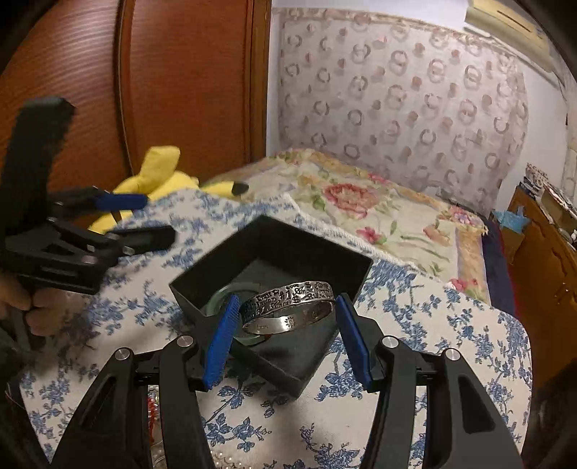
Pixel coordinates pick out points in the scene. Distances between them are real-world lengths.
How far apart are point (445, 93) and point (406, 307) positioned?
189.8cm

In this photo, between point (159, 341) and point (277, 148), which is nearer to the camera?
point (159, 341)

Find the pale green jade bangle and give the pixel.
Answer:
(216, 300)

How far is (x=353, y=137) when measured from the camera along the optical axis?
175.8cm

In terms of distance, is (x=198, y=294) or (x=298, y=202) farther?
(x=298, y=202)

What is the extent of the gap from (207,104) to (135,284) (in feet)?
3.172

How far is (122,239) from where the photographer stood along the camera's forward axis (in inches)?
4.19

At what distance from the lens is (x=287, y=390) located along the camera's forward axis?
0.462 feet

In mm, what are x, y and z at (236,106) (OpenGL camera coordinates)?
(-278, 738, -1017)

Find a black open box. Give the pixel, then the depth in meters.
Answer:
(288, 249), 0.237 meters

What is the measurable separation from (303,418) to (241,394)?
0.177ft

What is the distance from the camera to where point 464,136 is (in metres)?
1.207

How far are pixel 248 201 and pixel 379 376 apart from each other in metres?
0.831

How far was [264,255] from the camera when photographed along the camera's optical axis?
0.845 feet

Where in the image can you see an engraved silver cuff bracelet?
(288, 306)

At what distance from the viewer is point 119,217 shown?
476mm

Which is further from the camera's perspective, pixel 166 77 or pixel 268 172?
pixel 268 172

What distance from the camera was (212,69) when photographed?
761mm

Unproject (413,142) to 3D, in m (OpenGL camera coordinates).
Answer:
(1.049, 0.845, -1.503)

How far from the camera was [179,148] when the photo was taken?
0.842 meters
